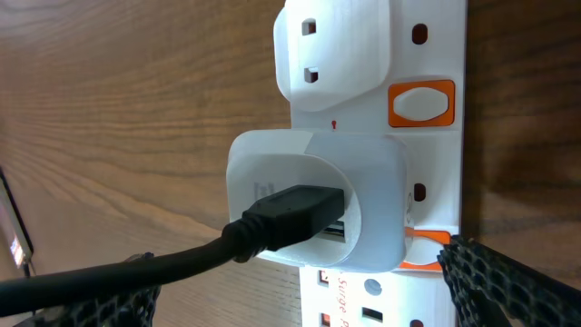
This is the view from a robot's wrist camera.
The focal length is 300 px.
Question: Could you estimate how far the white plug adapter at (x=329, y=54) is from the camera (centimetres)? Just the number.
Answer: 11.0

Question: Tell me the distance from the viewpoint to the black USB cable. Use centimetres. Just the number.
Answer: 6.5

